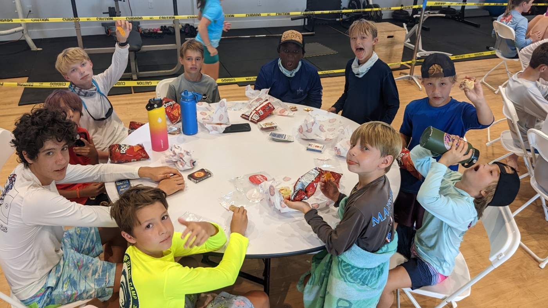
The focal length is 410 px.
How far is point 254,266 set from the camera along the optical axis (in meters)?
2.71

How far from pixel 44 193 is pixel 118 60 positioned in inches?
60.1

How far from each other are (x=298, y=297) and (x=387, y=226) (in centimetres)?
102

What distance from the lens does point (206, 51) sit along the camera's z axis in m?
4.17

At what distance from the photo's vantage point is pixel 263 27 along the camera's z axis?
26.7 ft

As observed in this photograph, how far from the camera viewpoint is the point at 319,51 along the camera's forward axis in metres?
6.75

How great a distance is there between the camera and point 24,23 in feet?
21.6

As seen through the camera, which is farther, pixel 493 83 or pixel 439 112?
pixel 493 83

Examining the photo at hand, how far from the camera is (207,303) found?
6.06 feet

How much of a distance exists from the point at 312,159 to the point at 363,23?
1.24 m

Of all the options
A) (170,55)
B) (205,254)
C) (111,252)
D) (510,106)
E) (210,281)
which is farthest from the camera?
(170,55)

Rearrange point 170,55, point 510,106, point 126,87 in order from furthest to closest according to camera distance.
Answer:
point 170,55 → point 126,87 → point 510,106

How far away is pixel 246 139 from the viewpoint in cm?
250

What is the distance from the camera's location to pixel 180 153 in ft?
7.04

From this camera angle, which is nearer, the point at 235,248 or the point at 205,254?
the point at 235,248

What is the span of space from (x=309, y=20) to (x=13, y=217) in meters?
7.31

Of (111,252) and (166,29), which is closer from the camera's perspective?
(111,252)

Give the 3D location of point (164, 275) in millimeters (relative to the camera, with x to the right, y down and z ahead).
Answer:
(-396, 441, 1500)

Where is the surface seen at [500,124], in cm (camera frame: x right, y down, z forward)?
(260, -34, 473)

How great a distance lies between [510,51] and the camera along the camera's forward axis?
5.01 m

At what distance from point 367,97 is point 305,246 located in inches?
66.1

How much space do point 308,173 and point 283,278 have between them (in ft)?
3.32

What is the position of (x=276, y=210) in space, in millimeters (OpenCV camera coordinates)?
(10, 262, 1905)
